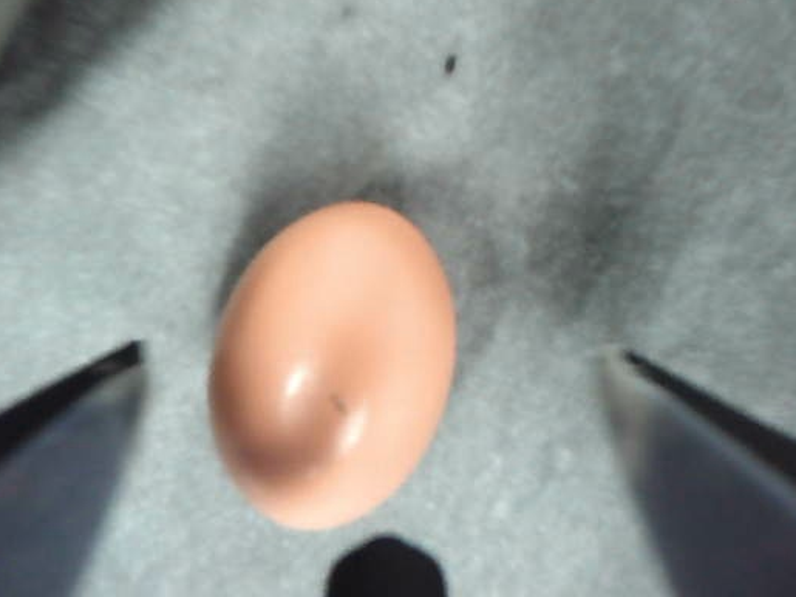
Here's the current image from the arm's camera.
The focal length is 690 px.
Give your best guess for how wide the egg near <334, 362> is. 43 millimetres
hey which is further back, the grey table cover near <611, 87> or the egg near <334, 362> The grey table cover is deeper.
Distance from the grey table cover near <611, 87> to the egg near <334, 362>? About 81 millimetres, straight-line.
